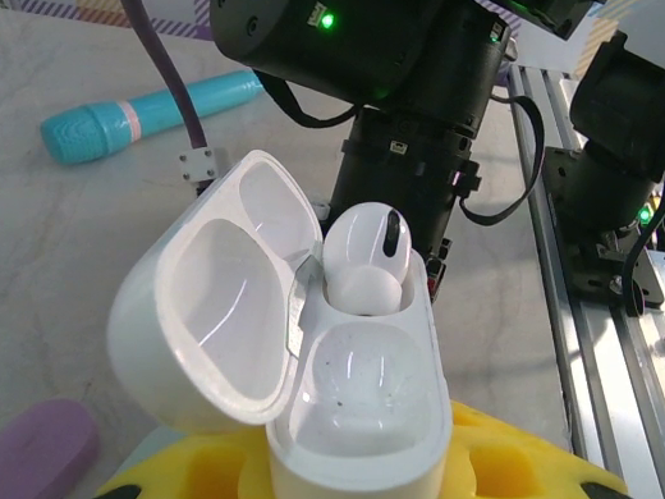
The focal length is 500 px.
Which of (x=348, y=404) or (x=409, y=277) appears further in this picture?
(x=409, y=277)

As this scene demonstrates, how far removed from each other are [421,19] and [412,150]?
2.03 inches

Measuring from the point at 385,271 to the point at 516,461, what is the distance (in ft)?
0.113

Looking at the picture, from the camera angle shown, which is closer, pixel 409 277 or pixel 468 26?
pixel 409 277

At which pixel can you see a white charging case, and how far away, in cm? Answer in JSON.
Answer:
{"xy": [362, 412], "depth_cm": 6.5}

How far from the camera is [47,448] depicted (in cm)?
24.2

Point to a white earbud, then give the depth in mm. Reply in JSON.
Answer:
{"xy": [368, 245], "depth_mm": 87}

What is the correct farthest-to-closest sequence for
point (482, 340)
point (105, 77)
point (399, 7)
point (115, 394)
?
1. point (105, 77)
2. point (482, 340)
3. point (115, 394)
4. point (399, 7)

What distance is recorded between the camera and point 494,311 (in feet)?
1.151

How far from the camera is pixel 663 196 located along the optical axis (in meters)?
0.346

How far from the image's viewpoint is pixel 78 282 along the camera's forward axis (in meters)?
0.346

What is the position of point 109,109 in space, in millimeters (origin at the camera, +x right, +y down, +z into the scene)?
(-187, -118, 426)

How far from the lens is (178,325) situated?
58mm

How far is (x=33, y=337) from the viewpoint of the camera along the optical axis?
12.32 inches

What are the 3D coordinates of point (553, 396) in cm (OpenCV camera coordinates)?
(13.7, 9.1, 30.6)

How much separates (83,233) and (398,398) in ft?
1.209

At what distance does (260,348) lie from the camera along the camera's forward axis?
6.8 cm

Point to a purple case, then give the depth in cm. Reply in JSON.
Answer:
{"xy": [22, 465], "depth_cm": 23.5}

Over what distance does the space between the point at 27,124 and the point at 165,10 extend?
32.0 cm

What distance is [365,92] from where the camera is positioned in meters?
0.185
